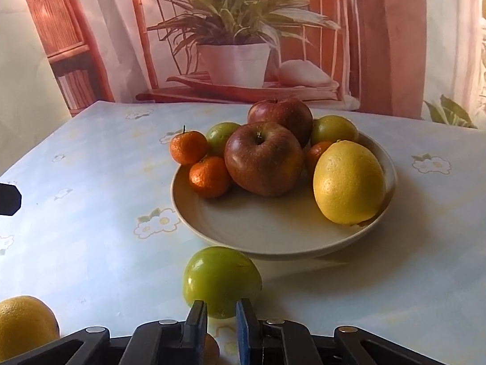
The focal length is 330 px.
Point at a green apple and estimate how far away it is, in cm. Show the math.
Location: (219, 276)
Opposite edges: (187, 264), (254, 300)
Span in the image = √((254 − 187)² + (300 − 264)²) = 76 px
Actual span ≈ 4.6 cm
Depth = focal length × actual span / span in the image = 330 × 4.6 / 76 = 20.0 cm
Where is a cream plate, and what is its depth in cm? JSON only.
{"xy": [288, 225], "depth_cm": 26.2}
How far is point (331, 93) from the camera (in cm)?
50.6
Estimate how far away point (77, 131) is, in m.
0.529
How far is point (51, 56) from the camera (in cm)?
68.7
